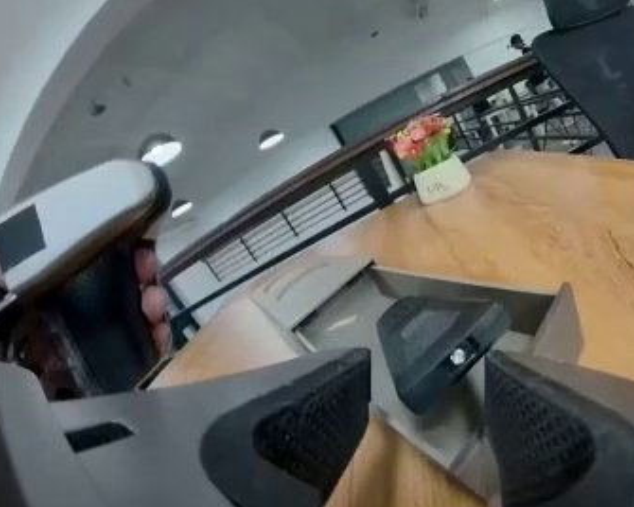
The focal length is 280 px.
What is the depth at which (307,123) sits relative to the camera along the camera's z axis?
573.6cm

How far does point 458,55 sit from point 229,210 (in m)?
6.194

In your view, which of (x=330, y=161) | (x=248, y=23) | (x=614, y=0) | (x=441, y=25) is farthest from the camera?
(x=441, y=25)

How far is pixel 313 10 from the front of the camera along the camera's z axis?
137.11 inches

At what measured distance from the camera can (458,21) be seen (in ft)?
13.639

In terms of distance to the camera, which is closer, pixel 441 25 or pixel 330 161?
pixel 330 161

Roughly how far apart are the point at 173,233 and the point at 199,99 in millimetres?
3559

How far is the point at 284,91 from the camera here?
17.384ft

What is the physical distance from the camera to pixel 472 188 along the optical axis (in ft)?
1.807

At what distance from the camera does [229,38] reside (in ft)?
11.373

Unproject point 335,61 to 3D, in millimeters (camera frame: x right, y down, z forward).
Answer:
(152, -3690, 4904)

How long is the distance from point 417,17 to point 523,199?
6.092 metres

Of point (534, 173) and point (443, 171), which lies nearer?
point (534, 173)

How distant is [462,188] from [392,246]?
0.724 ft

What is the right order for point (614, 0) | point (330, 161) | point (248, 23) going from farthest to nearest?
point (248, 23)
point (330, 161)
point (614, 0)

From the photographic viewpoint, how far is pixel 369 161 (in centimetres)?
98.7

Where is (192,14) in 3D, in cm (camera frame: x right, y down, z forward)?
(-165.8, -258.5, 271.9)

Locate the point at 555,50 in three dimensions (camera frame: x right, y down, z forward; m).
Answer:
(0.538, -0.489, 0.411)

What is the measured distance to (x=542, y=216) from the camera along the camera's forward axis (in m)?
0.285

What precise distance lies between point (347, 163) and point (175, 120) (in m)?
5.075

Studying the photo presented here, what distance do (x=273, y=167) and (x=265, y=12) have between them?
3.357 metres

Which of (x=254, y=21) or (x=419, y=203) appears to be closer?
(x=419, y=203)

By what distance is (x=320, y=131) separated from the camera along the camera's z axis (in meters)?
5.786
